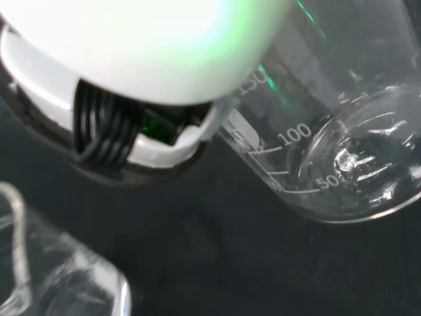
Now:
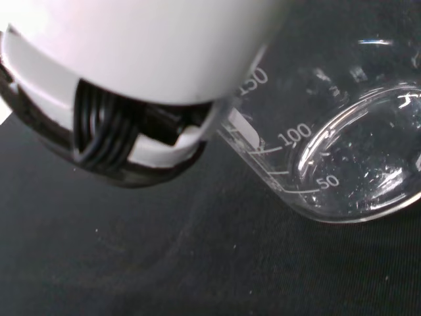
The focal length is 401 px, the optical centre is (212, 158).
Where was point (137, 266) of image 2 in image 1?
[211, 148]
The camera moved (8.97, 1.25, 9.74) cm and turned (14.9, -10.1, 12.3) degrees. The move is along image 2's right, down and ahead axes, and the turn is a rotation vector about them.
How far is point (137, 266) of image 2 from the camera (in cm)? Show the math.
In image 1: (211, 148)
Lens distortion: small
With the camera's turn undone = (211, 148) rotated by (-14.9, 10.1, -12.3) degrees = (293, 247)
Parallax in x = 293 - 137 = 156 px
Pixels from centre = 293 - 212 = 81 px
Depth = (focal length * move right - pixels from centre * move ahead) / parallax = (401 * 8.97 - 81 * 9.74) / 156 = (3596.97 - 788.94) / 156 = 2808.03 / 156 = 18.0 cm
